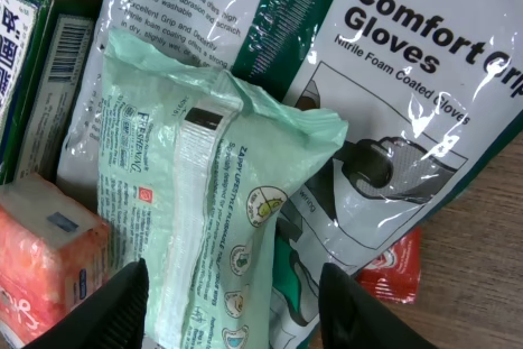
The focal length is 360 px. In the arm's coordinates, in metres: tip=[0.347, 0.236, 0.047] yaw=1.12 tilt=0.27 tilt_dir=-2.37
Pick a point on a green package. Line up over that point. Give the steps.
Green package: at (212, 152)
Spot straight below the gripper: (243, 251)
Gap right in the picture ~ -0.009 m
Gap up in the picture ~ 0.030 m
Picture right, in the arm's axes = (cos(yaw), sin(yaw)) = (cos(1.12), sin(1.12)) = (0.436, 0.900)
Picture up, in the arm's axes = (-sin(yaw), cos(yaw)) = (-0.900, 0.436)
Move = gap right * picture right + gap up * picture up = -0.009 * (0.436, 0.900) + 0.030 * (-0.900, 0.436) = (-0.031, 0.005) m
Goal = tip + move = (0.347, 0.236) + (-0.031, 0.005) = (0.316, 0.241) m
Distance to move = sqrt((-0.031)**2 + 0.005**2) = 0.031 m
Lined up already (within 0.02 m)? 0.031 >= 0.02, so no
